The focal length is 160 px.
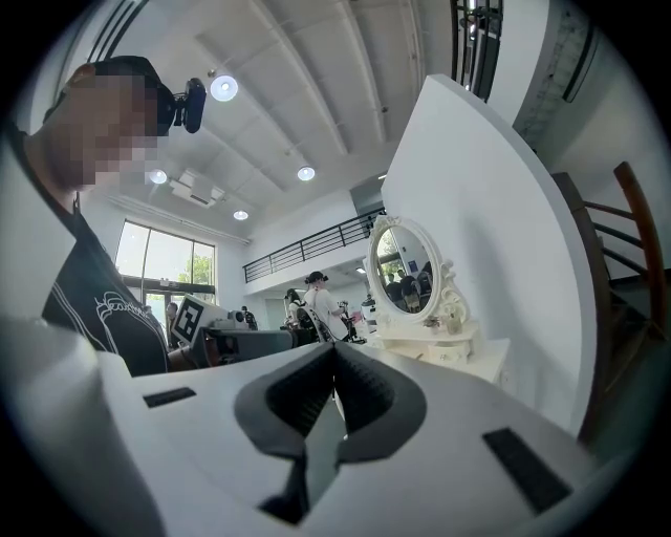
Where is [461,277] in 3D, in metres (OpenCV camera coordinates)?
(1.011, 0.096, 1.077)

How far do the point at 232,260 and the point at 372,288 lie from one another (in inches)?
240.45

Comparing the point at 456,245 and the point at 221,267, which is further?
the point at 221,267

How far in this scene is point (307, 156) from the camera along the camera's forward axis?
174.36 inches

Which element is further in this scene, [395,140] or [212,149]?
[395,140]

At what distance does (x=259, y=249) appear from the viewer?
5.844 m

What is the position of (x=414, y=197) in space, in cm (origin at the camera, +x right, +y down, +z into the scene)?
(90.5, -78.1, 163.5)

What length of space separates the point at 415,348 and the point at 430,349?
0.707 ft

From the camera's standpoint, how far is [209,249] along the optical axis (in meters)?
4.898

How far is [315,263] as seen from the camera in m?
4.955

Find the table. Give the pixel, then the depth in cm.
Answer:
(451, 352), 49.2 cm

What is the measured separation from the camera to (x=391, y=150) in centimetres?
453.8

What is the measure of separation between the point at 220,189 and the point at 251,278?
3392 millimetres

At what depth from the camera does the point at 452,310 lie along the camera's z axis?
0.642m

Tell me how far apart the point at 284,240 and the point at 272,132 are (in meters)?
3.447

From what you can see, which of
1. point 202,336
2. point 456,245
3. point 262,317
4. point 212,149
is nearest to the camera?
point 202,336

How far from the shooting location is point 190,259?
4174 millimetres

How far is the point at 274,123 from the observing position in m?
3.125
